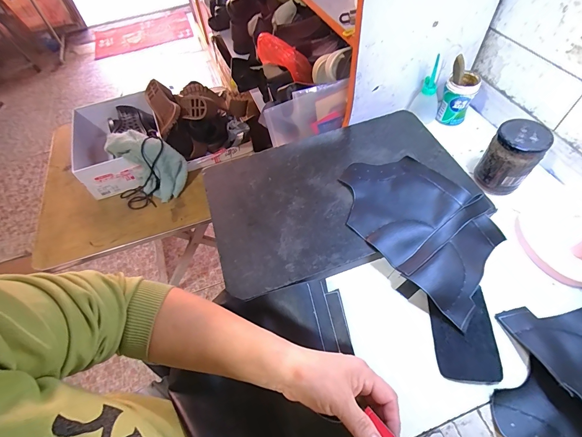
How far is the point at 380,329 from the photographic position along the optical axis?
510 mm

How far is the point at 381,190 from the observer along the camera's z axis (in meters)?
0.468

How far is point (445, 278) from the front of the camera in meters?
0.391

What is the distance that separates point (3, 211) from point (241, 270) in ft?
6.284

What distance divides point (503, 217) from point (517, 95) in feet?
0.749

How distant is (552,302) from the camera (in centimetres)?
38.5

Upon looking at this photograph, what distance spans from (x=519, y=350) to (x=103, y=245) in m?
0.832

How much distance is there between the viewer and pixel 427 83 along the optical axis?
21.04 inches

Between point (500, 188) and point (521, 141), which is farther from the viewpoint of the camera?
point (500, 188)

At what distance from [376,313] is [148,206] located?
25.16 inches

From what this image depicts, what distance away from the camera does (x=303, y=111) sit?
554mm

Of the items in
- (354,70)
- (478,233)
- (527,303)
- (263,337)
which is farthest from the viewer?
(354,70)

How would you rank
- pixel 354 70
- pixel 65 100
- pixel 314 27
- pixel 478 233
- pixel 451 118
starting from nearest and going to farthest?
1. pixel 478 233
2. pixel 354 70
3. pixel 451 118
4. pixel 314 27
5. pixel 65 100

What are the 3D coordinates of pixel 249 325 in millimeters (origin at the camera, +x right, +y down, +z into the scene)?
(-44, 111, 320)

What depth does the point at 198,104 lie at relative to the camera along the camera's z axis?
0.814m

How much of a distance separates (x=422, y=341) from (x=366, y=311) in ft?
0.313

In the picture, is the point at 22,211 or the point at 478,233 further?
the point at 22,211

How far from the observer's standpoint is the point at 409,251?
1.367 feet

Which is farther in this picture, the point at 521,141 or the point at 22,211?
the point at 22,211

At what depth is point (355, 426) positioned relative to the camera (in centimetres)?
26.9

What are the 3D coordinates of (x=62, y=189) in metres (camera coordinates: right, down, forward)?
(-0.655, -0.083, 0.877)

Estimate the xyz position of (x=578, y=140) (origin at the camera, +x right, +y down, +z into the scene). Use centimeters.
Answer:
(43.0, -11.7, 45.8)
